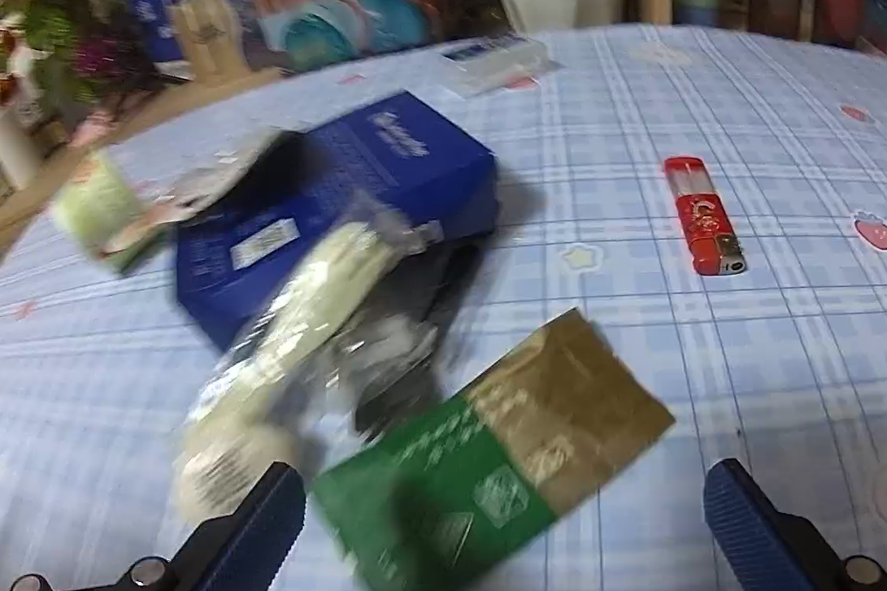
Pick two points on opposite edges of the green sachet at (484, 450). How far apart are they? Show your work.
Actual span ~ 5.0 cm
Opposite edges: (450, 399), (539, 533)
Span in the image = sqrt((539 - 450)**2 + (533 - 399)**2) = 161 px
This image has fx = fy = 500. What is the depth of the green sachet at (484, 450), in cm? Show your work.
Distance = focal length * actual span / span in the image = 500 * 5.0 / 161 = 15.5 cm
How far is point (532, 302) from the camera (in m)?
0.20
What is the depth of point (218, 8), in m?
0.54
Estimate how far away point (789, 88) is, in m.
0.32
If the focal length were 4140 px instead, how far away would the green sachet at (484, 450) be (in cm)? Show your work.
Distance = focal length * actual span / span in the image = 4140 * 5.0 / 161 = 128.6 cm
